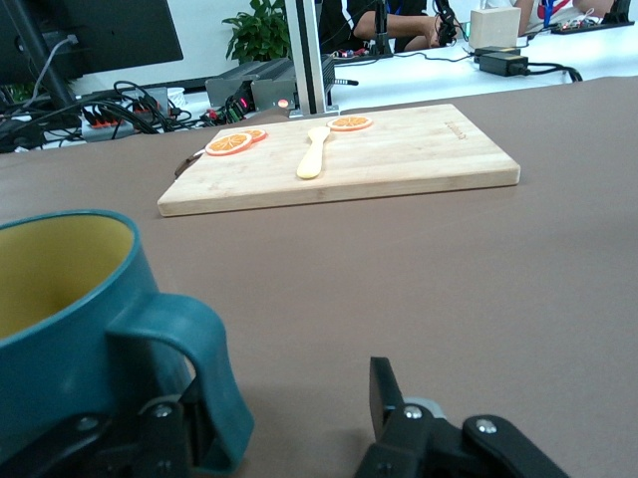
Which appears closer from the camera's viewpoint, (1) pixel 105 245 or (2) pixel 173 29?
(1) pixel 105 245

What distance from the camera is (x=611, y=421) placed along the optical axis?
15.5cm

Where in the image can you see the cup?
(60,300)

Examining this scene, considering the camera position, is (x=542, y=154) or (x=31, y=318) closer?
(x=31, y=318)

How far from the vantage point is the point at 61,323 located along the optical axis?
0.094m

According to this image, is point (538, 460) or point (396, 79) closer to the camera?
point (538, 460)

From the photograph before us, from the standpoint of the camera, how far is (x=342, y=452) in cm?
15.8

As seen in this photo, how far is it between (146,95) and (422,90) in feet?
1.699

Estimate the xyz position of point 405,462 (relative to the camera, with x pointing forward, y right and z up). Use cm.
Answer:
(8.7, 1.9, -5.0)

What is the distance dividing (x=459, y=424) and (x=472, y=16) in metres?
1.170

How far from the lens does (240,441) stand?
14.3cm

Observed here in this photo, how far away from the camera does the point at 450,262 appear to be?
25.7cm

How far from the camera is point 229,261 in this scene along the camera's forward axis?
290mm

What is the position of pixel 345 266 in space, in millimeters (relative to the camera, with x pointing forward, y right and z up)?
(268, 16, -16)

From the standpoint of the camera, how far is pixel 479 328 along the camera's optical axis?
0.205m

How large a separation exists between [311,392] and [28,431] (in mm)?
114

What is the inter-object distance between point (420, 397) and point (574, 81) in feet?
2.222

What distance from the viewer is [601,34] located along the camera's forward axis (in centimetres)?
103.2
